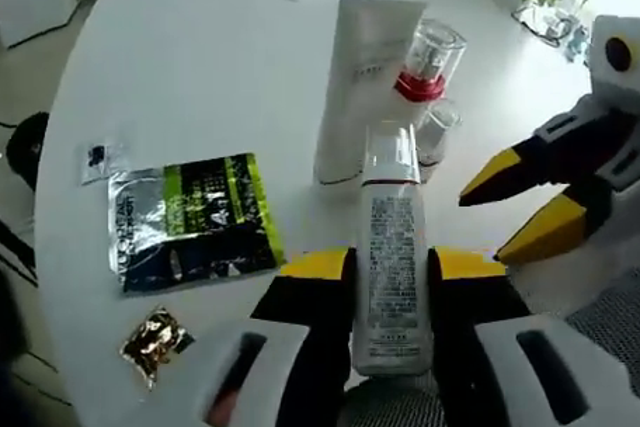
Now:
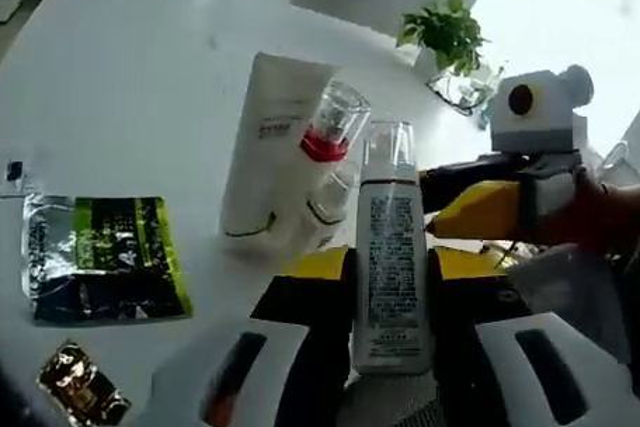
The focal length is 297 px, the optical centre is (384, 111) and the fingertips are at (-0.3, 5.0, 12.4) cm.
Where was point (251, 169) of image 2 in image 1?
[345, 115]
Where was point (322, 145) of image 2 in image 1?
[417, 84]
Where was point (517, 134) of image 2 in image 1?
[618, 86]
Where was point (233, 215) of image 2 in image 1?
[328, 163]
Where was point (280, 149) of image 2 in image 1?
[374, 92]
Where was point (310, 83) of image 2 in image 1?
[401, 23]
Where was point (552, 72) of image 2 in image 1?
out of view
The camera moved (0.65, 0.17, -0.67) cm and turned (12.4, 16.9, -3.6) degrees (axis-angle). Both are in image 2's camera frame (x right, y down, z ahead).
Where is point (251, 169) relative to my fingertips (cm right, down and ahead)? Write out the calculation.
Match in image 1: (345, 115)
Lens distortion: too large to triangulate
Estimated depth ≈ 17.6 cm
Right of the camera ≈ -8.5 cm
Down from the camera ≈ 3.7 cm
Offset = (right, down, depth) - fingertips = (-8.5, 3.7, 17.6) - (-0.3, 5.0, 12.4) = (-8.2, -1.3, 5.2) cm
Is that point where the fingertips would close? no
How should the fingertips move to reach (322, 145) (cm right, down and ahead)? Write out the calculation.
Match in image 1: (417, 84)
Lens distortion: small
Corrected for the turn = (417, 84) rotated by (-12.4, -16.9, 3.6) degrees = (328, 148)
Disparity in x = 328 - 322 = 6 px, too small to triangulate
Estimated depth ≈ 21.1 cm
Right of the camera = (x - centre x) · depth / focal length = (322 - 384) · 21.1 / 297 = -4.4 cm
Down from the camera = (y - centre y) · depth / focal length = (145 - 111) · 21.1 / 297 = 2.4 cm
Offset = (right, down, depth) - fingertips = (-4.4, 2.4, 21.1) - (-0.3, 5.0, 12.4) = (-4.1, -2.6, 8.7) cm
Is that point where the fingertips would close? no
